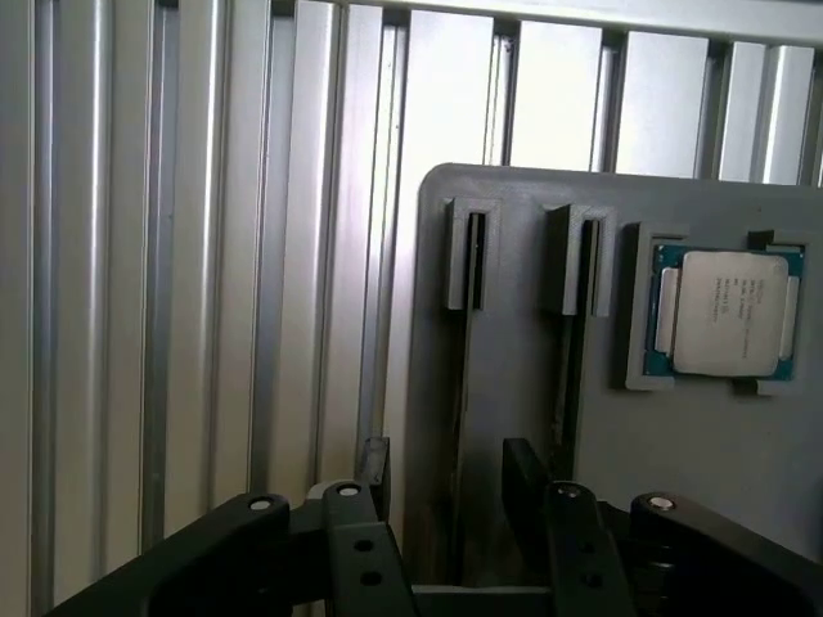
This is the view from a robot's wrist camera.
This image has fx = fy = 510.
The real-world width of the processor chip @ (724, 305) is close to 5.1 cm.
